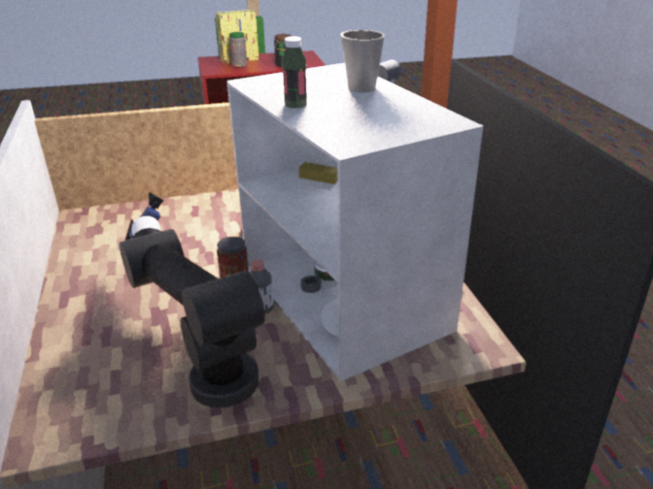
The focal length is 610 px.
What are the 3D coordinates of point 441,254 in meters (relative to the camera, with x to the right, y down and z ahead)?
(0.239, 0.021, 1.255)

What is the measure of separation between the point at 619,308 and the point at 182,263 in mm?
969

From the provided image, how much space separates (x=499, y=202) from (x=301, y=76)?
2.882 ft

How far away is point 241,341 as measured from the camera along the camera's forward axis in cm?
118.1

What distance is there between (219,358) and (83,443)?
28.9 centimetres

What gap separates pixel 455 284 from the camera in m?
1.325

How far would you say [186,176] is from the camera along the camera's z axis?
6.497ft

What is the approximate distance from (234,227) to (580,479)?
1.202 meters

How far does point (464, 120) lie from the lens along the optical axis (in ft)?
3.834

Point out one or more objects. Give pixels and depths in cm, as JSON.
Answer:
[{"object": "cup", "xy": [361, 58], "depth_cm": 126.9}, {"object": "jar", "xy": [231, 255], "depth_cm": 149.0}, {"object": "block", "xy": [318, 173], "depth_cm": 149.9}, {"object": "bottle", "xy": [294, 75], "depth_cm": 119.6}]

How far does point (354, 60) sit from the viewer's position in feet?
4.190

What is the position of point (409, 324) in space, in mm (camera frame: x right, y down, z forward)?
(179, 173, 1308)

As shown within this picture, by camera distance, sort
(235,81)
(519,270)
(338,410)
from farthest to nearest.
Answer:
(519,270)
(235,81)
(338,410)

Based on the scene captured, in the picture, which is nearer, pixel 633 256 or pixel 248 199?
pixel 633 256

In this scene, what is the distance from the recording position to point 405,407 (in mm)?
2219

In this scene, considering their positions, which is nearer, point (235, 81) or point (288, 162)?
point (235, 81)

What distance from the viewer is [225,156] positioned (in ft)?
6.494

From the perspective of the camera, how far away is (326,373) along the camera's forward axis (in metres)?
1.302
